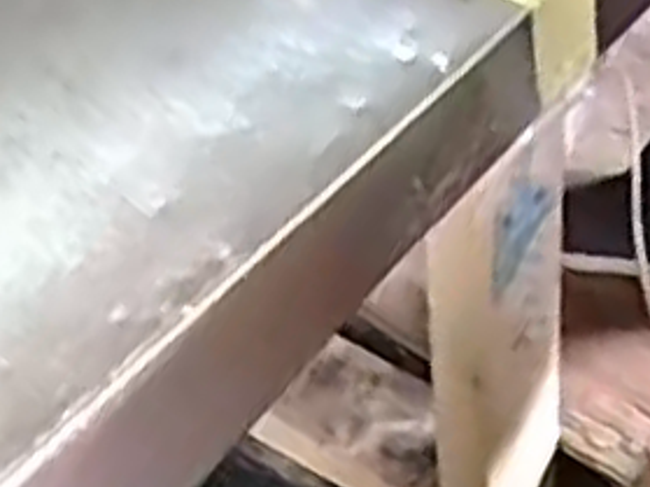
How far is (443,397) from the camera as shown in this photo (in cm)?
98.6

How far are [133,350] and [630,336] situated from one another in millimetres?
736

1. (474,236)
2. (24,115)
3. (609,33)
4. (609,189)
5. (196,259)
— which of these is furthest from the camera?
(609,189)

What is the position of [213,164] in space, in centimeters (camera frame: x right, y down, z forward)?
(-3.8, -2.7, 50.5)

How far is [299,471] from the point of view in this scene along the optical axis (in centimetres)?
120.7

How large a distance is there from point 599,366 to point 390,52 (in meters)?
0.64

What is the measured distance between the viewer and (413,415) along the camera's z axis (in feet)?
3.79

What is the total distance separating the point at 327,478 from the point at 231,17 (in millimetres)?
675

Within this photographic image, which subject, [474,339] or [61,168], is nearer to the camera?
[61,168]

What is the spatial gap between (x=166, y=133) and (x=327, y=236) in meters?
0.07

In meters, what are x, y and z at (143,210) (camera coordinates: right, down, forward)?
(-0.061, -0.011, 0.494)

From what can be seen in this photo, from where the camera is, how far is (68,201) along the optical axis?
1.640 ft

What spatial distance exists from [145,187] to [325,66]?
85 mm

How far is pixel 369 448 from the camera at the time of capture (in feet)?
3.74

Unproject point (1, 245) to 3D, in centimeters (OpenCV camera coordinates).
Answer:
(-10.7, 0.0, 49.1)

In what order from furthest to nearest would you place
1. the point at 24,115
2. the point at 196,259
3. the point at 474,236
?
the point at 474,236 → the point at 24,115 → the point at 196,259

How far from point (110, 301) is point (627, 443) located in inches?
28.10

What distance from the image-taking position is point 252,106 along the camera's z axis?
0.53m

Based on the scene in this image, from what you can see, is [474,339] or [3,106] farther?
[474,339]

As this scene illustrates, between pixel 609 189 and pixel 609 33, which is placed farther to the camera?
pixel 609 189

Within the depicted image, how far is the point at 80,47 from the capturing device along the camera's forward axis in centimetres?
55.0

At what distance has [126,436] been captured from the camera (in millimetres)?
442

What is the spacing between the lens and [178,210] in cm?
49.2
